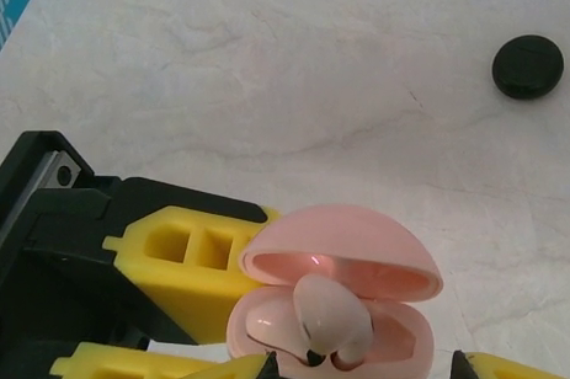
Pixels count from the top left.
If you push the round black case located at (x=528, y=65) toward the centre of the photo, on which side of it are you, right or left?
right
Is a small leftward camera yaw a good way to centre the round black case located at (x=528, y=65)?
no
